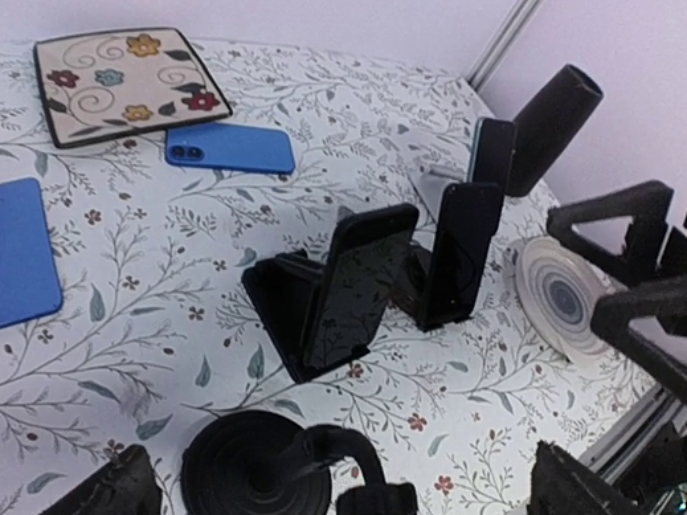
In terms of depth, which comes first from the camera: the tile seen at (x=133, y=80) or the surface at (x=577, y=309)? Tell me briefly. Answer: That's the tile seen at (x=133, y=80).
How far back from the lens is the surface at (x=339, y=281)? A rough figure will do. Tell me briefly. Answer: Around 30 centimeters.
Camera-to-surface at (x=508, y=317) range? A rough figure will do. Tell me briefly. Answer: It's roughly 51 centimeters from the lens.
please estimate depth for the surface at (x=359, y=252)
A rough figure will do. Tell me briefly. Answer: Approximately 29 centimeters.
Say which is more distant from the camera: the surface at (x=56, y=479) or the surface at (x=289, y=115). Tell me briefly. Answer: Probably the surface at (x=289, y=115).
